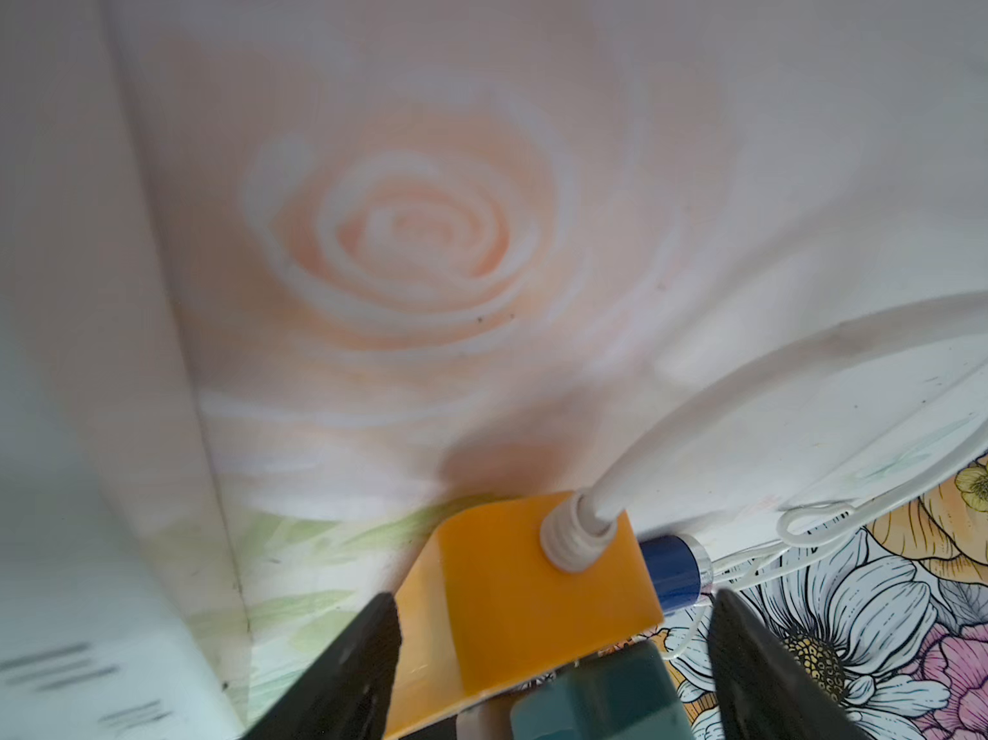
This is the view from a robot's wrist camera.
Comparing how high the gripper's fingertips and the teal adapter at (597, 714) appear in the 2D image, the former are higher.
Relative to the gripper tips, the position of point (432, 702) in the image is lower.
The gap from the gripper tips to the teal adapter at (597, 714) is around 1.0in.
